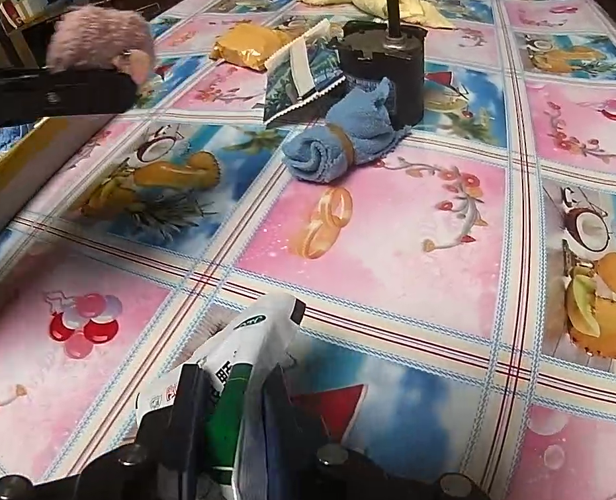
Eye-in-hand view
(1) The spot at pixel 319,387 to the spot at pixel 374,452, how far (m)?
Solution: 0.033 m
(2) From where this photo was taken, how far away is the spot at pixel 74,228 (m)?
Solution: 0.235 m
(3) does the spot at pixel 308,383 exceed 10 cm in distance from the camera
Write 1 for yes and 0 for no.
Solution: 1
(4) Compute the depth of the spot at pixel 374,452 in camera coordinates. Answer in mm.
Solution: 132 mm
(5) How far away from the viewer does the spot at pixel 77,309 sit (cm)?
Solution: 18.9 cm
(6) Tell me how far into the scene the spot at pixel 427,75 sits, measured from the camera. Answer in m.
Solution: 0.317 m
